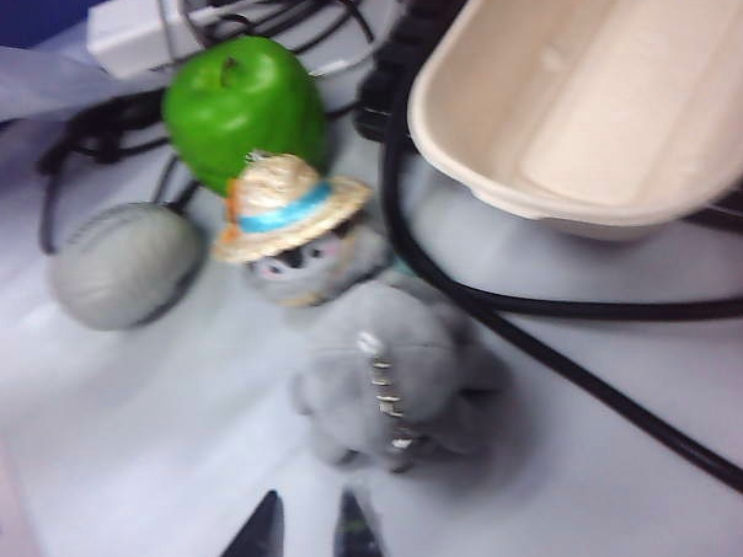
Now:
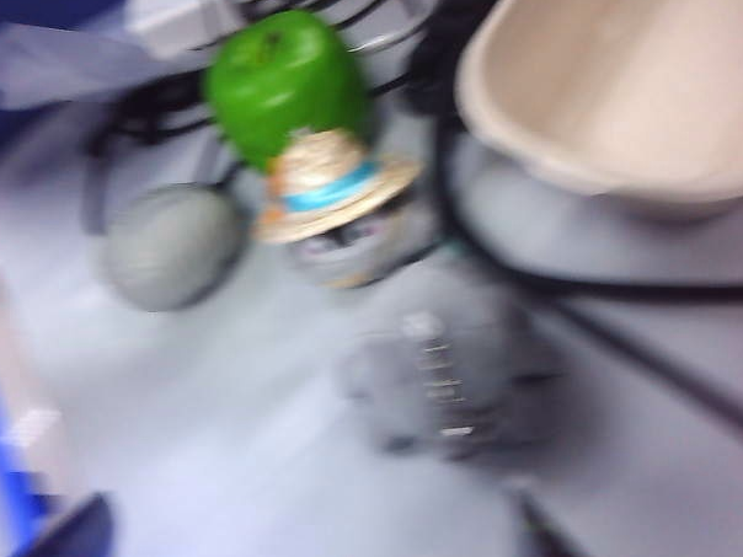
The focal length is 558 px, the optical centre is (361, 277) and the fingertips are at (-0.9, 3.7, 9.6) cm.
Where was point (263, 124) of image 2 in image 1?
[220, 147]
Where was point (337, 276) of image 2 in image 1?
[291, 295]
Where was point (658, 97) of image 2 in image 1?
[592, 127]
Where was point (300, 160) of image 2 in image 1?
[258, 182]
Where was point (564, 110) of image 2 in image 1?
[504, 137]
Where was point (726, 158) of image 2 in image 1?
[656, 182]
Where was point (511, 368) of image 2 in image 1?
[452, 383]
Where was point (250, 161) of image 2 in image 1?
[207, 182]
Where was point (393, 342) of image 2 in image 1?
[342, 359]
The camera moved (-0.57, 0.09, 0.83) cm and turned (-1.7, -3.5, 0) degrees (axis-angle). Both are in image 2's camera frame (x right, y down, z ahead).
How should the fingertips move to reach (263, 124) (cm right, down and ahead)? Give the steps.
Same point in image 1: (220, 147)
Lens distortion: small
Corrected for the turn = (220, 147) rotated by (1.7, 3.5, 0) degrees = (255, 131)
Parallax in x = 255 - 263 = -8 px, too small to triangulate
Depth by eye ≈ 24.9 cm
Right of the camera = (x - centre x) * depth / focal length = (263 - 361) * 24.9 / 558 = -4.4 cm
Down from the camera = (y - centre y) * depth / focal length = (124 - 277) * 24.9 / 558 = -6.8 cm
From the fingertips = (right, down, depth) - fingertips = (-4.4, -6.8, 24.9) - (-0.9, 3.7, 9.6) = (-3.5, -10.5, 15.3) cm
If I closed now, would that point be between the fingertips? no
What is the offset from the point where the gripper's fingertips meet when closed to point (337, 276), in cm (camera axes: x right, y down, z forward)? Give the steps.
Same point in image 1: (291, 295)
Lens distortion: small
Corrected for the turn = (291, 295) rotated by (1.7, 3.5, 0) degrees = (325, 278)
Parallax in x = 325 - 337 = -12 px
Pixels from centre = 325 - 361 = -36 px
Depth = (focal length * move right - pixels from centre * move ahead) / parallax = (558 * (-0.57) - (-36) * 0.83) / (-12) = (-318.06 - (-29.88)) / (-12) = -288.18 / (-12) = 24.0 cm
Right of the camera = (x - centre x) * depth / focal length = (337 - 361) * 24.0 / 558 = -1.0 cm
Down from the camera = (y - centre y) * depth / focal length = (276 - 277) * 24.0 / 558 = 0.0 cm
From the fingertips = (right, down, depth) - fingertips = (-1.0, 0.0, 24.0) - (-0.9, 3.7, 9.6) = (-0.1, -3.7, 14.4) cm
If I closed now, would that point be between the fingertips? no
